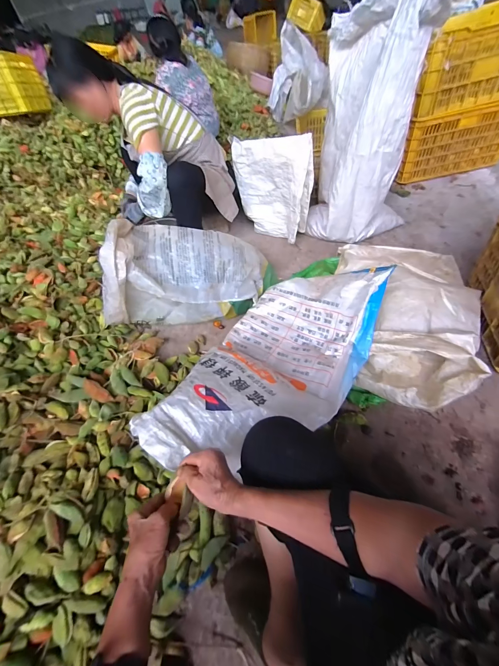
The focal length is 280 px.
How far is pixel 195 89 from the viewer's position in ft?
5.886

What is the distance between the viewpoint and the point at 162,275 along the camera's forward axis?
1.009 meters

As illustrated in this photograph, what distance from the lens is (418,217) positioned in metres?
1.501

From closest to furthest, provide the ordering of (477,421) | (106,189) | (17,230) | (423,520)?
(423,520), (477,421), (17,230), (106,189)

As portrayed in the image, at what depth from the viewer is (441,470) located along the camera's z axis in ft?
2.489

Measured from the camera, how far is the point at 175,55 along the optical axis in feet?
5.785

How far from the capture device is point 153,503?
456 mm

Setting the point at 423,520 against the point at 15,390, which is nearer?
the point at 423,520

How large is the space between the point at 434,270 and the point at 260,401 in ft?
3.246

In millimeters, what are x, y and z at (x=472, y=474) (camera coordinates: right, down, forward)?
(594, 376, 753)

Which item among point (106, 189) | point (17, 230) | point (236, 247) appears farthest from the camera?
point (106, 189)

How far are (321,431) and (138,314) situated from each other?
77.9 cm

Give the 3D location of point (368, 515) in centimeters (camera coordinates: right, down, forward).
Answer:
(14.3, 21.9, 33.9)

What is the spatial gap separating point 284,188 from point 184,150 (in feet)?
1.555

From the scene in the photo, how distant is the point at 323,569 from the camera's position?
0.380 m

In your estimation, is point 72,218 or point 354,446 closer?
point 354,446

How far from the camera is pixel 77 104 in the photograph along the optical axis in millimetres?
1121

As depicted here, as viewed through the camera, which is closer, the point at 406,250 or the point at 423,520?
the point at 423,520

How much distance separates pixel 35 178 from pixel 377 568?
8.462 ft

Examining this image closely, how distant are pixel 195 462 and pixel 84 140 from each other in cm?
272.6

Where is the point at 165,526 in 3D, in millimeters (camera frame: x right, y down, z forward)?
(-120, 277, 405)

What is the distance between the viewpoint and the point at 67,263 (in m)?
1.430

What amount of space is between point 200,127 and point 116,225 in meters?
0.636
